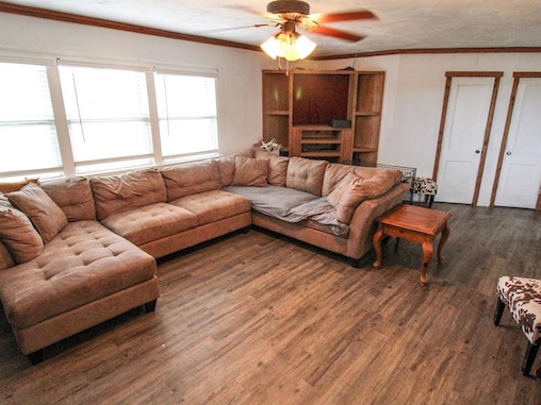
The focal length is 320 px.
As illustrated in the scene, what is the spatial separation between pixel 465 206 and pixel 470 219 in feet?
2.23

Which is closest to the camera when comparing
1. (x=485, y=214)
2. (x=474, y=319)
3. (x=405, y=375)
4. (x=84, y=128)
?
(x=405, y=375)

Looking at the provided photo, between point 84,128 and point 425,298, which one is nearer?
point 425,298

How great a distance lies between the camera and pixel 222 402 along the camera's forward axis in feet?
5.96

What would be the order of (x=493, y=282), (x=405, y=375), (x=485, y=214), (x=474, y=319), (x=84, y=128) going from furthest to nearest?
1. (x=485, y=214)
2. (x=84, y=128)
3. (x=493, y=282)
4. (x=474, y=319)
5. (x=405, y=375)

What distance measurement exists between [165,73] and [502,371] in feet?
14.8

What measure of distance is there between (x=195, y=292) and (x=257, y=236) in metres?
1.32

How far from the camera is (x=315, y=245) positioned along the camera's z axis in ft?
11.4

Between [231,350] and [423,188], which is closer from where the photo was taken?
[231,350]

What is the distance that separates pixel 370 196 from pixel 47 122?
338 centimetres

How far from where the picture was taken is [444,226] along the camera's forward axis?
318cm

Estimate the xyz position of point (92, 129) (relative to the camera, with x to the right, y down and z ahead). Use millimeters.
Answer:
(-2027, -841, 3716)

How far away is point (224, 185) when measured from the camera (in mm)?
4491

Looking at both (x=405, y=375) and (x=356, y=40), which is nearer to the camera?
(x=405, y=375)

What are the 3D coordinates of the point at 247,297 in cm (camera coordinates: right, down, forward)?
(-19, 82, 276)

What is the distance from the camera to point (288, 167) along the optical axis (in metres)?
4.49

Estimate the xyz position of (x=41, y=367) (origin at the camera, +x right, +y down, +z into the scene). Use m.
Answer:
(-1.44, 1.04, 2.09)

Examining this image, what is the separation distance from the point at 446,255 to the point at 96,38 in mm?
4507

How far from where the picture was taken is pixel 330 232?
3292 mm

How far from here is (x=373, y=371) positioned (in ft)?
6.52

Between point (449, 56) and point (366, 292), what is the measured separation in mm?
4099

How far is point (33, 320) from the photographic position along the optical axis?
2.02m

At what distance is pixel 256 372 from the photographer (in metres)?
2.00
